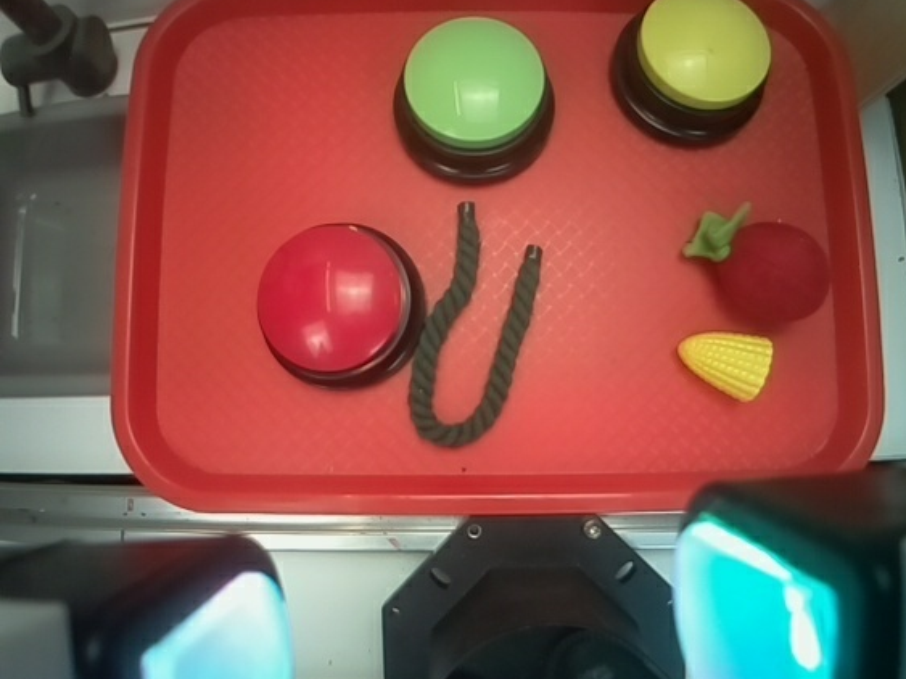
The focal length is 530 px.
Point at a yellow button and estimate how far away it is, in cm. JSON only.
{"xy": [700, 47], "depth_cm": 25.9}
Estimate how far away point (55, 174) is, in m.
0.289
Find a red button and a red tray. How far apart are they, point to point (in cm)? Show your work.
Red button: at (333, 300), depth ≈ 25.2 cm
Red tray: at (177, 449), depth ≈ 28.0 cm
Difference across the image ≈ 12.1 cm
Depth difference = 28.0 - 25.2 = 2.8 cm
Straight-line distance = √(difference across the image² + depth difference²) = √(12.1² + 2.8²) = 12.4 cm
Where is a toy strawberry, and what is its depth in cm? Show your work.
Location: (770, 269)
Opposite edges: (695, 235), (822, 298)
Span in pixels = √((822 - 695)² + (298 - 235)²) = 142 px
Real span ≈ 7.2 cm
Depth = focal length · real span / span in pixels = 530 · 7.2 / 142 = 26.9 cm
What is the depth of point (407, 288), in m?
0.266
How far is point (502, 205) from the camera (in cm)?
29.1
